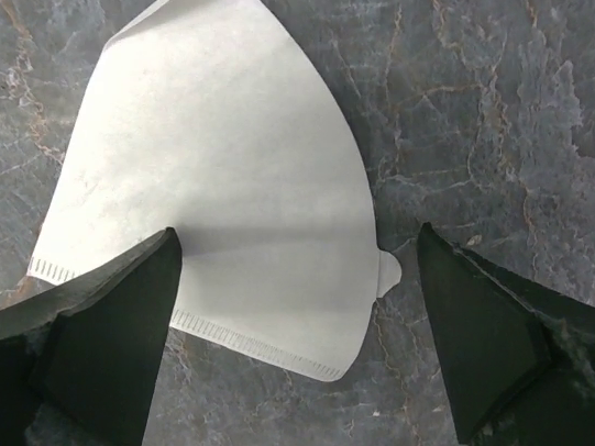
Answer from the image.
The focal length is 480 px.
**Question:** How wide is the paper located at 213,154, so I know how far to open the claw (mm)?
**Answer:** It's about 93 mm across.

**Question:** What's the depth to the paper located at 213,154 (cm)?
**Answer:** It's about 14.2 cm away.

